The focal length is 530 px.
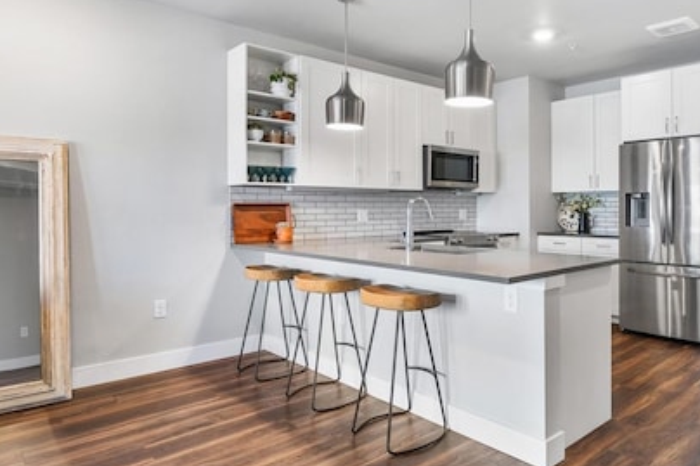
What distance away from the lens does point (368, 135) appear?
14.8ft

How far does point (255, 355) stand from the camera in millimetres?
4264

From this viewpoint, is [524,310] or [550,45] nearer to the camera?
[524,310]

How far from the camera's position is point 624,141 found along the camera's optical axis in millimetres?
4569

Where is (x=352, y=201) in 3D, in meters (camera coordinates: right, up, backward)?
(0.05, 0.29, -4.87)

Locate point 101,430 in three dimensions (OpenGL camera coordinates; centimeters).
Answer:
(-124, -100, -299)

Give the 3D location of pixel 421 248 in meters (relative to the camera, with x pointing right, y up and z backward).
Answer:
(0.50, -0.10, -3.56)

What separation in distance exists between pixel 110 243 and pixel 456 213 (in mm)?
3372

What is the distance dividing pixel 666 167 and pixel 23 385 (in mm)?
4776

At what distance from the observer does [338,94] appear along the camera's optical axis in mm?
3389

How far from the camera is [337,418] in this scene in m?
2.94

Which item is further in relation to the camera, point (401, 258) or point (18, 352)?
point (18, 352)

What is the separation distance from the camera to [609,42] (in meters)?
4.09

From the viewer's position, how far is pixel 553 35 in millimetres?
4002

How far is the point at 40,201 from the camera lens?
3.48 metres

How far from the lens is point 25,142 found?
3397 mm

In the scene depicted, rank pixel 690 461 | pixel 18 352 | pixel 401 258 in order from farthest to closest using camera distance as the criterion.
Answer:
pixel 18 352 → pixel 401 258 → pixel 690 461

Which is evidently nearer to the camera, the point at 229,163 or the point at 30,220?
the point at 30,220

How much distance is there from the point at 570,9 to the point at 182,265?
3.28m

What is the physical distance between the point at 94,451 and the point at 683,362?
3.69m

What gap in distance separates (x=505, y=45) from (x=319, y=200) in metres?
2.07

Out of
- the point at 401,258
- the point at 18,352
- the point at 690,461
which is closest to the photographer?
the point at 690,461

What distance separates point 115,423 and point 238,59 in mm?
2480
